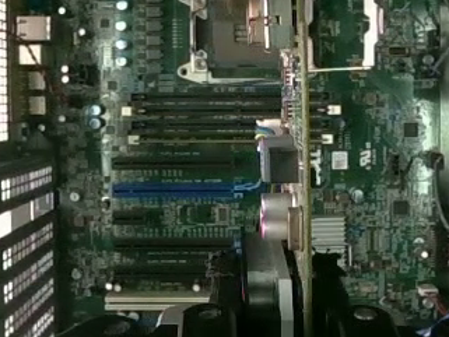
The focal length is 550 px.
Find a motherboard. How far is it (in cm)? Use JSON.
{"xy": [161, 99], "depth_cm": 40.6}
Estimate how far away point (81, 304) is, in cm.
41.1
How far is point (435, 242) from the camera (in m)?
0.41
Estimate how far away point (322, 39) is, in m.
0.41
